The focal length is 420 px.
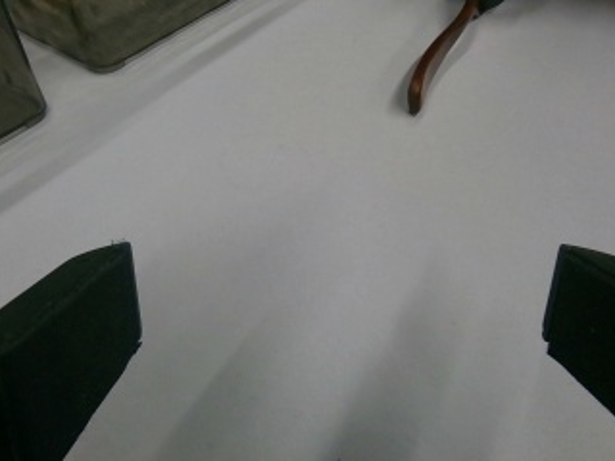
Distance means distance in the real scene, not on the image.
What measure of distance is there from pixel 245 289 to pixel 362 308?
0.137 feet

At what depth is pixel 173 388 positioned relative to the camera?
0.408 ft

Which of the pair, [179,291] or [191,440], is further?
[179,291]

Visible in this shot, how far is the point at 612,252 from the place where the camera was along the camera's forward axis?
0.585 ft

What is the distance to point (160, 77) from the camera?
209mm

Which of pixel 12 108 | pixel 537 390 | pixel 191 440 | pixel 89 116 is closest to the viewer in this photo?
pixel 191 440

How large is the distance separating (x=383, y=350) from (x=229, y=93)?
0.472ft

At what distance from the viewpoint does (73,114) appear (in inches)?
7.34

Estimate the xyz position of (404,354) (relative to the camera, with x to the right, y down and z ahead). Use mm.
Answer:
(32, 42, 140)

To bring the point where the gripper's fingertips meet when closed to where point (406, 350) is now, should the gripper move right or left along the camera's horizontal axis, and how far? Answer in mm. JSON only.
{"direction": "right", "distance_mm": 25}

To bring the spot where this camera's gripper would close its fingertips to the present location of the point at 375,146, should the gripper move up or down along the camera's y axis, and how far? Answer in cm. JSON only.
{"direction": "up", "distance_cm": 4.7}

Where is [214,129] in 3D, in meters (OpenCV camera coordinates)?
(-0.043, -0.046, 0.192)

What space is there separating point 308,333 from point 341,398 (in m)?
0.023

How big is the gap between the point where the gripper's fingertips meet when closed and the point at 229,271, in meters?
0.052

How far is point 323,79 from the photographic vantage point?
0.737 ft

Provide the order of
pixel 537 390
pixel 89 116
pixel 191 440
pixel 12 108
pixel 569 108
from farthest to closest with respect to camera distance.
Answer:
pixel 569 108 → pixel 89 116 → pixel 12 108 → pixel 537 390 → pixel 191 440

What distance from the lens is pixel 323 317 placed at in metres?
0.144

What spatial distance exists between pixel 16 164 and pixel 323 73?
0.500 ft

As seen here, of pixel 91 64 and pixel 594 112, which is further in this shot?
pixel 594 112

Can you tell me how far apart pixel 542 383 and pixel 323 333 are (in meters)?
0.076

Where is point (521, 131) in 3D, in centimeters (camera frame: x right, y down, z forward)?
(11.3, -5.2, 21.9)

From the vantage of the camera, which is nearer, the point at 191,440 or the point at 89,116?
the point at 191,440

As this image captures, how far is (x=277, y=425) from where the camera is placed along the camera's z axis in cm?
12.2

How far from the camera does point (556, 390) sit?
0.457 feet

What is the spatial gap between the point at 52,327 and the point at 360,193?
0.137 m

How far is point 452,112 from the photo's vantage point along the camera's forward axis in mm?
222

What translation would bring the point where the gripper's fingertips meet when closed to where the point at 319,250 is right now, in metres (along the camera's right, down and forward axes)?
(-0.004, 0.000, 0.046)
